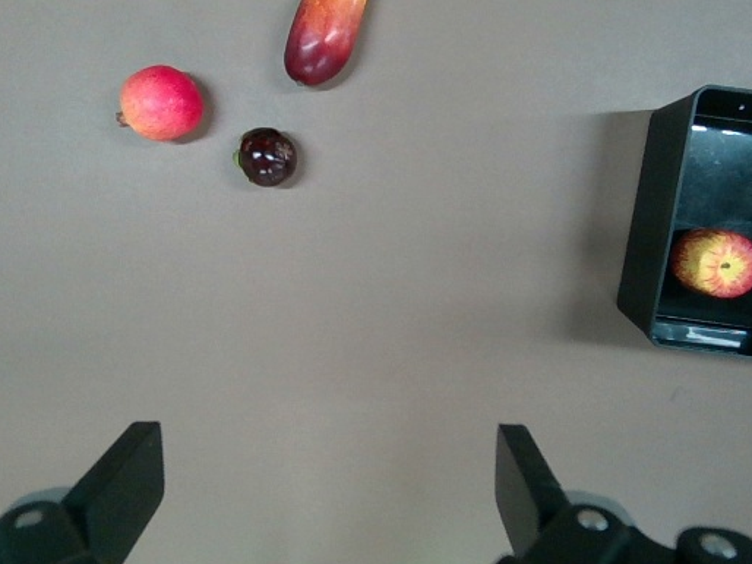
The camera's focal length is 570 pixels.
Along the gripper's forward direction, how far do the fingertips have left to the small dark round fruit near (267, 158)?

41.6 centimeters.

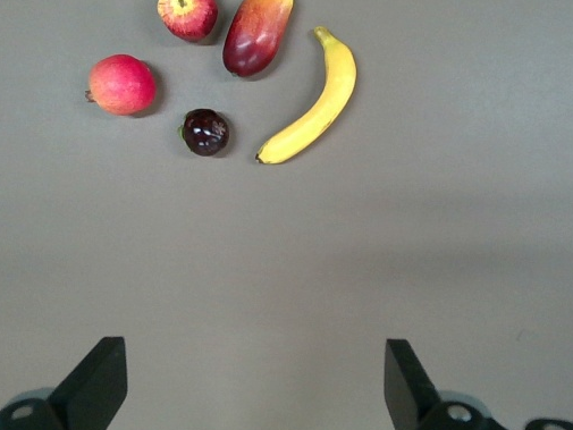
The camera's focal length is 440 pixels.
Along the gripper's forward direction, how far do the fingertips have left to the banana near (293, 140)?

41.0 centimeters.

